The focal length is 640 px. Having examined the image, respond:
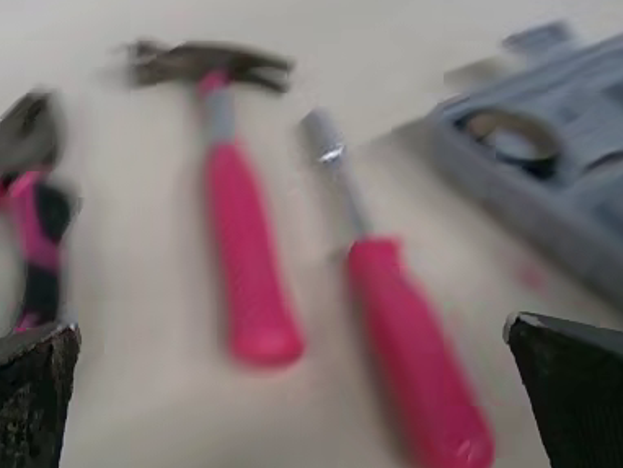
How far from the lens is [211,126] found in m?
0.264

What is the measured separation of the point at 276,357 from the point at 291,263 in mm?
42

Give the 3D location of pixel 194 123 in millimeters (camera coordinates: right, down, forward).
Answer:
(-49, -46, 270)

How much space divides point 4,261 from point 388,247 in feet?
0.413

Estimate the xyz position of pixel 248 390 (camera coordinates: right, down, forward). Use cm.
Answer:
(-1.8, 4.5, 18.2)

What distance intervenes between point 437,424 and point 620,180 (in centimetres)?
16.0

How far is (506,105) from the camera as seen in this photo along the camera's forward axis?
0.994ft

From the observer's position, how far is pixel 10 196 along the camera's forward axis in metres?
0.208

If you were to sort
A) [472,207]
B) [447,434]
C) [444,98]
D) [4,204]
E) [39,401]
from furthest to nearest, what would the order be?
[444,98], [472,207], [4,204], [447,434], [39,401]

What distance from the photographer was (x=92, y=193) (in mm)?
229

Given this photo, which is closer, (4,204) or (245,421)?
(245,421)

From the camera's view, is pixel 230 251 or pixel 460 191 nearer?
pixel 230 251

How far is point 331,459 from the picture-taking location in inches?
6.74

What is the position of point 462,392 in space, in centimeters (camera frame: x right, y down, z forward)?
(4.1, 4.3, 17.8)

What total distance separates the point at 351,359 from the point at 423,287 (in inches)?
1.69

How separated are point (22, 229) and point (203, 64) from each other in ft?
0.419

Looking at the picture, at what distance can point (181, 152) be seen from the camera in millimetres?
254

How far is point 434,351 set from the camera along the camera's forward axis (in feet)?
0.621

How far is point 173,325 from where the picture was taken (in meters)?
0.193

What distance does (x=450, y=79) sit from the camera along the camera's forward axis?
1.075 feet

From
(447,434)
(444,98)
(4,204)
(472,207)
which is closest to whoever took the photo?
(447,434)
